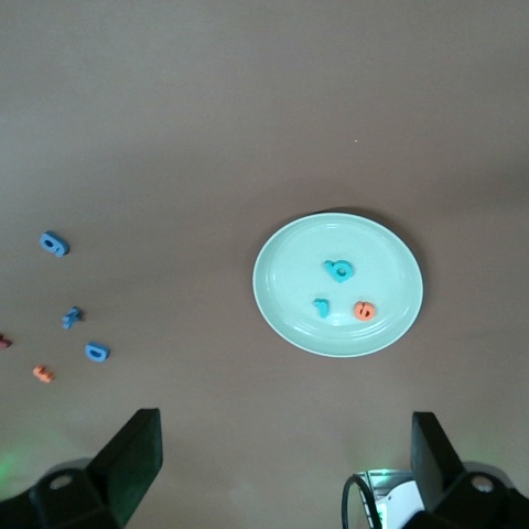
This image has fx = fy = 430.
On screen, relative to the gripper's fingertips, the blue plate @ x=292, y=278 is higher.
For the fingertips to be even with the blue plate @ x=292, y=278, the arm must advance 14.2 inches.
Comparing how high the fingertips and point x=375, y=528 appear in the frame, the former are higher.
